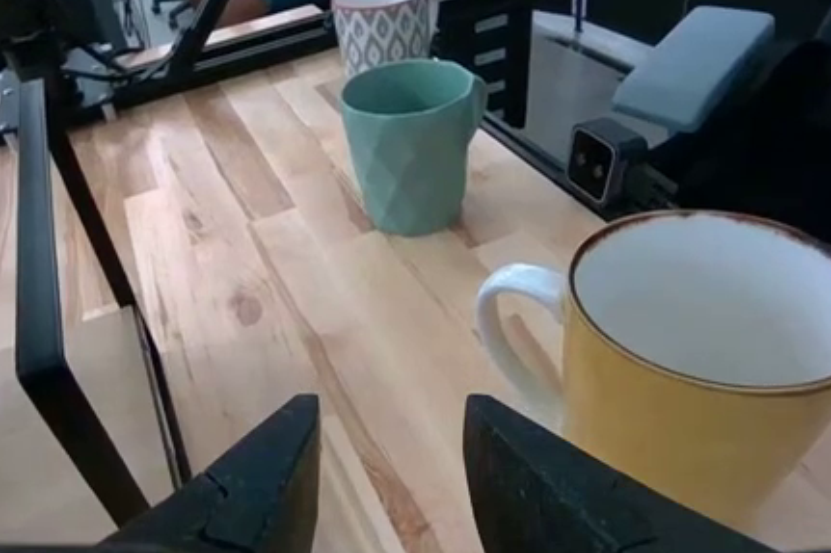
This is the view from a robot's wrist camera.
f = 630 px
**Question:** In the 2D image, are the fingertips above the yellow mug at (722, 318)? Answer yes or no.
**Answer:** No.

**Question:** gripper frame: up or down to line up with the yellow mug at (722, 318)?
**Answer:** Down.

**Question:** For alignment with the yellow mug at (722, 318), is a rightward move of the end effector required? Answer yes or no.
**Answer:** Yes.

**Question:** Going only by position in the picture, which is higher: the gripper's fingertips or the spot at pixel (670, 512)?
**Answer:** The gripper's fingertips.

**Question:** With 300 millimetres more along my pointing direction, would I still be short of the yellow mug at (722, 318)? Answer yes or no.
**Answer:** No.

